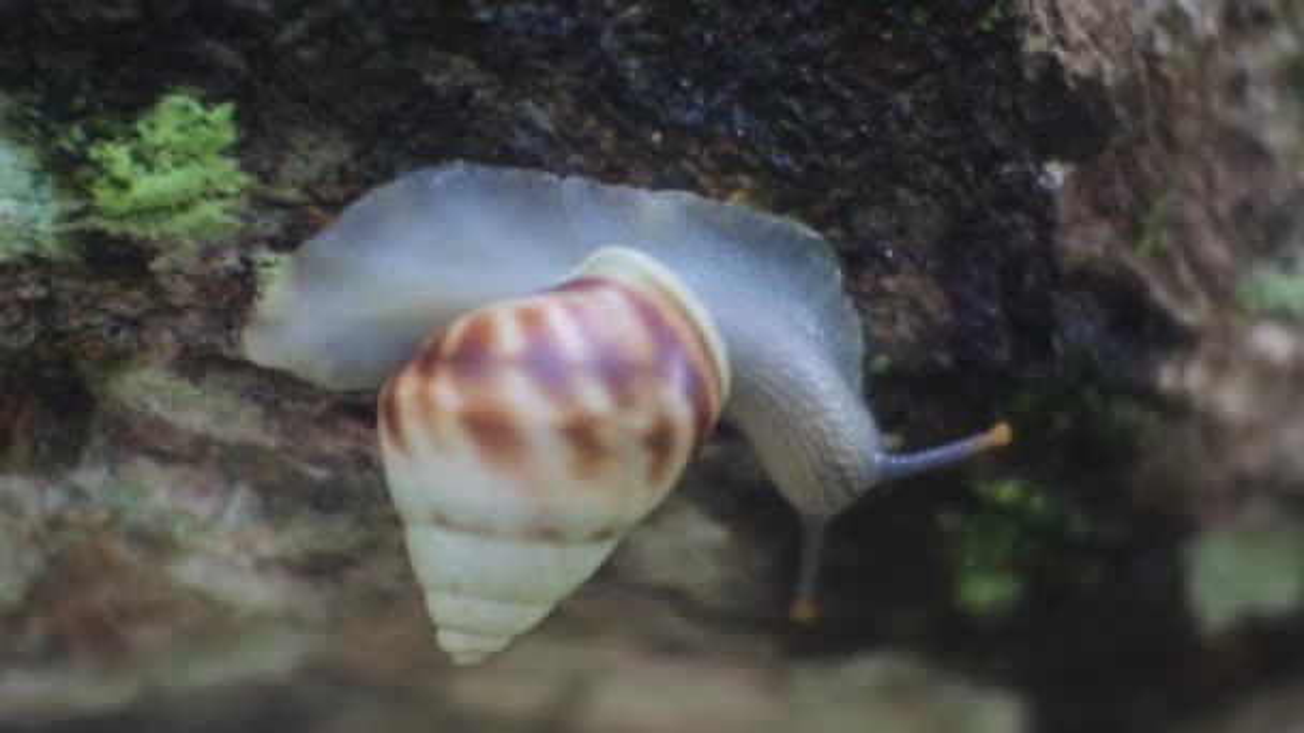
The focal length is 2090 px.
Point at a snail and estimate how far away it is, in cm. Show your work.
Position in the image: (573, 369)
Endpoints: (245, 343), (1004, 427)
Size in the image = √((1004 - 245)² + (427 - 343)²) = 764 px
True size ≈ 7.4 cm
Depth = focal length × true size / size in the image = 2090 × 7.4 / 764 = 20.2 cm
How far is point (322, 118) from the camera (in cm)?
20.6
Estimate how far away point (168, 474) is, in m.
0.233
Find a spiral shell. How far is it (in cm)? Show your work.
Position in the image: (543, 438)
Endpoints: (427, 605), (672, 275)
Size in the image = √((672 - 427)² + (605 - 275)²) = 411 px
True size ≈ 3.8 cm
Depth = focal length × true size / size in the image = 2090 × 3.8 / 411 = 19.3 cm
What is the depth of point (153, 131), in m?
0.202
